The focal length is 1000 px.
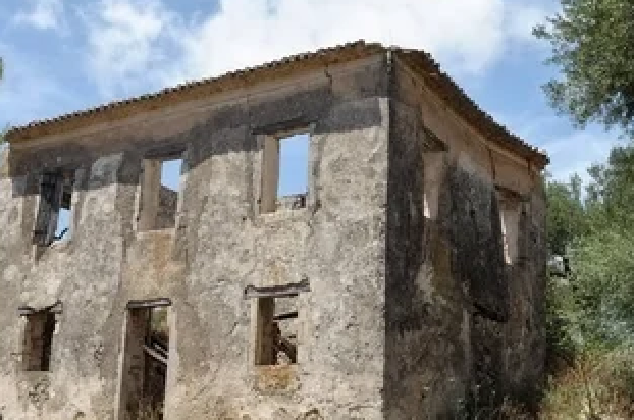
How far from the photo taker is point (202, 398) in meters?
14.9

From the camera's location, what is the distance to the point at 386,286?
13.7m

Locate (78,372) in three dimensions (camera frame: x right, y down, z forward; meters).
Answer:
(-3.84, 2.61, 16.46)

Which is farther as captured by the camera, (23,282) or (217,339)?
(23,282)

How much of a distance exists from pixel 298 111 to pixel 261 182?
1232 mm

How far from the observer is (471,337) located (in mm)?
15874

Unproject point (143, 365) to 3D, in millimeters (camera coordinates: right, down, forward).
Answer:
(-2798, 2518, 16456)

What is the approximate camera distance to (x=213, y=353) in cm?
1502

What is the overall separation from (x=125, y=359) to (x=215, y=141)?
12.2ft

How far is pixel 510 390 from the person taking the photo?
16797 millimetres

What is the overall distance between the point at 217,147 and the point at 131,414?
14.4 ft

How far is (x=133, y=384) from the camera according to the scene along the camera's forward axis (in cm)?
1617

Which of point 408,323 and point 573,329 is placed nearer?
point 408,323

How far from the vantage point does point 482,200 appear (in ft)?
56.5

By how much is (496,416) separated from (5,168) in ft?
33.1

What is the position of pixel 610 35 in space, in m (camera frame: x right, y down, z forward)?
(4.20, -2.49, 14.02)

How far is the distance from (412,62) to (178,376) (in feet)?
19.3

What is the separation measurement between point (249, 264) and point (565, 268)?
12168mm

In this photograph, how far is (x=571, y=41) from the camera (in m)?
15.1

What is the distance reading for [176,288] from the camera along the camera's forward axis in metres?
15.8

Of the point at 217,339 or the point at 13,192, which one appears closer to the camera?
the point at 217,339
